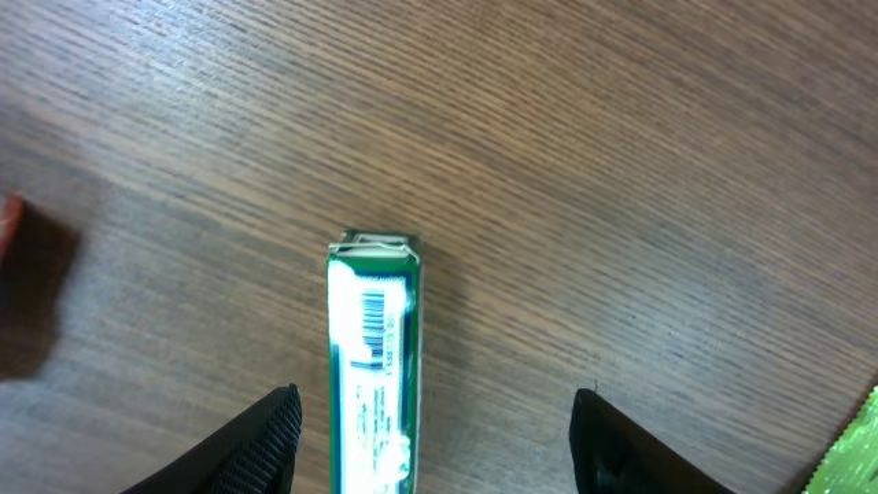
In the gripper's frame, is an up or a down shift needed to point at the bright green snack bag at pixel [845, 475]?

down

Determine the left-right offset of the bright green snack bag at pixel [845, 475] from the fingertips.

right by 6.4 inches

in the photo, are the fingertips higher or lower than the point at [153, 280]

lower

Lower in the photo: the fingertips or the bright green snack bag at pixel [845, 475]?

the bright green snack bag at pixel [845, 475]

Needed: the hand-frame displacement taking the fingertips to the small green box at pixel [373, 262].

left by 0.6 inches, up by 0.8 inches and forward by 1.2 inches

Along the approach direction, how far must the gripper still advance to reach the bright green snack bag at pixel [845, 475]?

about 2.0 inches

